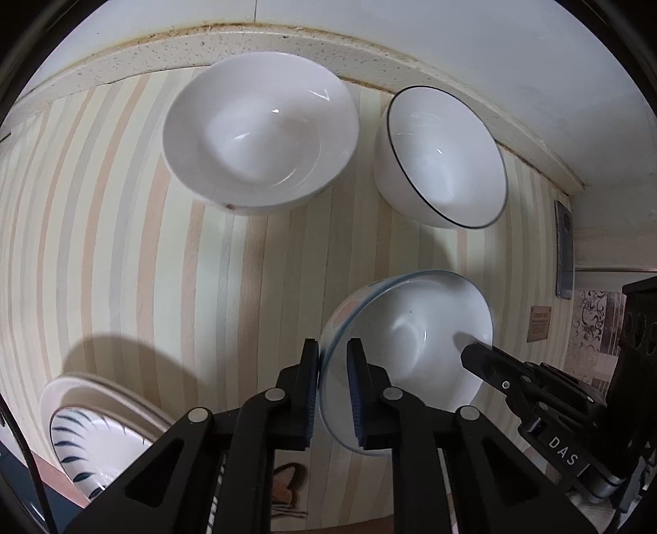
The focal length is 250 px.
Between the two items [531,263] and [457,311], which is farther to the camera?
[531,263]

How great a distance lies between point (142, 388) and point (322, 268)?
0.696ft

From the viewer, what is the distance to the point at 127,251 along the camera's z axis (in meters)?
0.170

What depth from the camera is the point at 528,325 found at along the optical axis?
0.296 metres

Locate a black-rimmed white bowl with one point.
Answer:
(444, 156)

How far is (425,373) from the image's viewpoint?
0.178 metres

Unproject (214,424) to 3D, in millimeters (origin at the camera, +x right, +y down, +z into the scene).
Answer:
(-38, 46, 64)

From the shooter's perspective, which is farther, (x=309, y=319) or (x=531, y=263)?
(x=531, y=263)

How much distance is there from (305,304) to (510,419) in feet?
1.323

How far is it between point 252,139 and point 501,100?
0.992 ft

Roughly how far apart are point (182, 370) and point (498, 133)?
47.6 centimetres

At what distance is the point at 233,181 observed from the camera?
7.40 inches

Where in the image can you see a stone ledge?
[288, 41]

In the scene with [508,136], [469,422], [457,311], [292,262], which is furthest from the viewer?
[508,136]

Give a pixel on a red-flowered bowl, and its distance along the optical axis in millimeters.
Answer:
(259, 132), 188 millimeters

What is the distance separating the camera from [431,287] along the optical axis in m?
0.171

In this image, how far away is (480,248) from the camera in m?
0.262

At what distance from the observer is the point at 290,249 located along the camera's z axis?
20.8 centimetres

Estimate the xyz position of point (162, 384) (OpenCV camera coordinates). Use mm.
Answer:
(-159, 98, 182)

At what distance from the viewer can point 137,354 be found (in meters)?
0.175

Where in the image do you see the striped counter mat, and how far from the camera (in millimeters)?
(123, 247), 169 millimeters

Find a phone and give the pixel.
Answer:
(565, 247)
